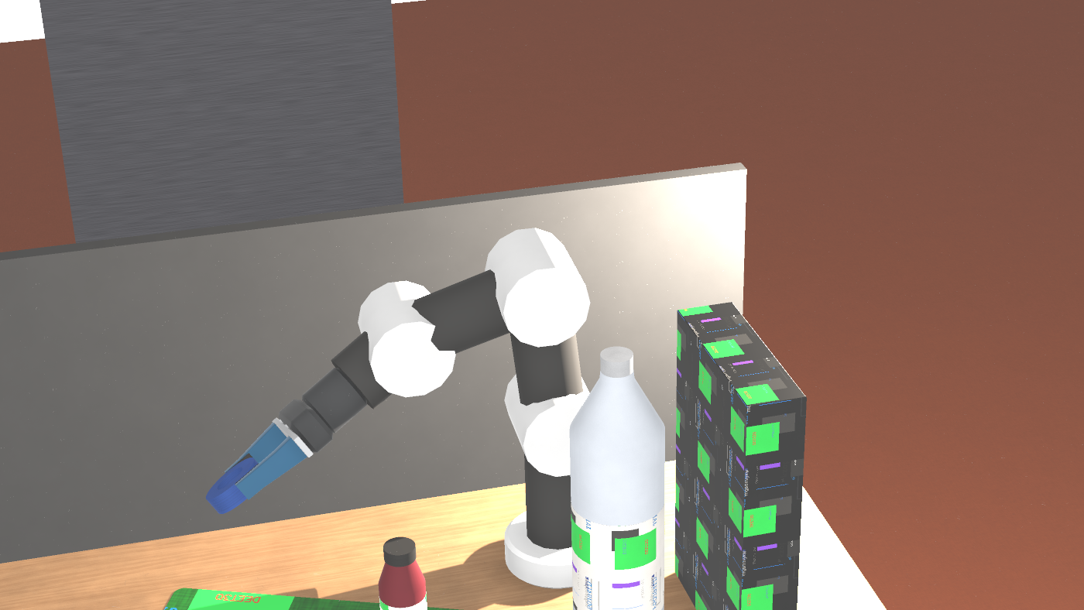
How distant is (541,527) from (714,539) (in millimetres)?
205

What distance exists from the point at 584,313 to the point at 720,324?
12.8cm

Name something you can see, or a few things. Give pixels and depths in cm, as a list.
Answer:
- box [735, 465]: 171.7 cm
- bottle [401, 577]: 177.9 cm

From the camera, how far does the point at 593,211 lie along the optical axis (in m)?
2.162

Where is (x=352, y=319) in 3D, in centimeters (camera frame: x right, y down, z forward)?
(-21.2, 1.6, 214.9)

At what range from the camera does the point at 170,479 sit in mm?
2185

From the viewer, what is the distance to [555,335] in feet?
5.962

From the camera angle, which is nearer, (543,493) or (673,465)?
(543,493)

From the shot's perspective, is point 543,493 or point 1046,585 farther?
point 1046,585

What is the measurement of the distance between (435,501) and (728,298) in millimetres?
433

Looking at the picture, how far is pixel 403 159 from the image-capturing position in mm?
5051

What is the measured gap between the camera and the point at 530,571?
194.0cm

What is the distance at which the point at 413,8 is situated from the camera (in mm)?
6140

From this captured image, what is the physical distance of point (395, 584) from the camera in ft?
5.842

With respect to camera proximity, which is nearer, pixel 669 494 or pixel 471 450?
pixel 669 494

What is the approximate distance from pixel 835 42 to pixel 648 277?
3.707m

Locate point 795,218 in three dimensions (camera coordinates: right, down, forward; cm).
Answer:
(61.5, -21.0, 466.6)

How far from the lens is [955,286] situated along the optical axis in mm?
4329
